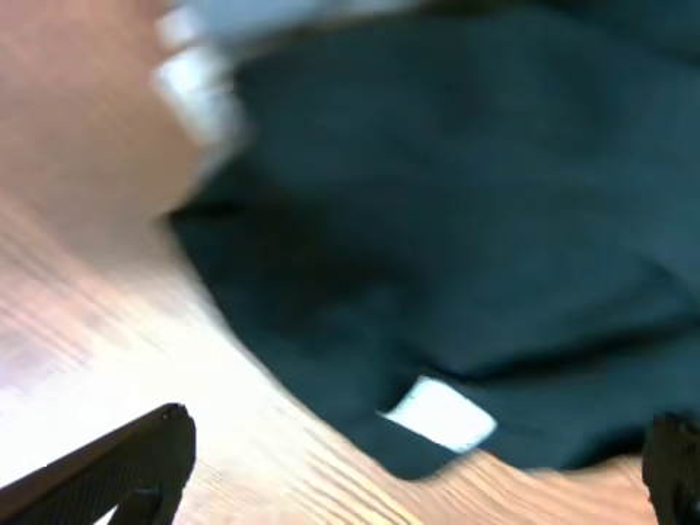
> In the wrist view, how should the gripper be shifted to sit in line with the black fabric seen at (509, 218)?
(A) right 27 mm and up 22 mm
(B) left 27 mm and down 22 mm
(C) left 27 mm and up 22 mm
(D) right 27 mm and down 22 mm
(A) right 27 mm and up 22 mm
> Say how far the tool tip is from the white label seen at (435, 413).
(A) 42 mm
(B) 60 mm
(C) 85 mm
(C) 85 mm
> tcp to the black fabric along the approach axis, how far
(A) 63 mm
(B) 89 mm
(A) 63 mm
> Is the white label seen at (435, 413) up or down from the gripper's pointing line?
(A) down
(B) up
(A) down
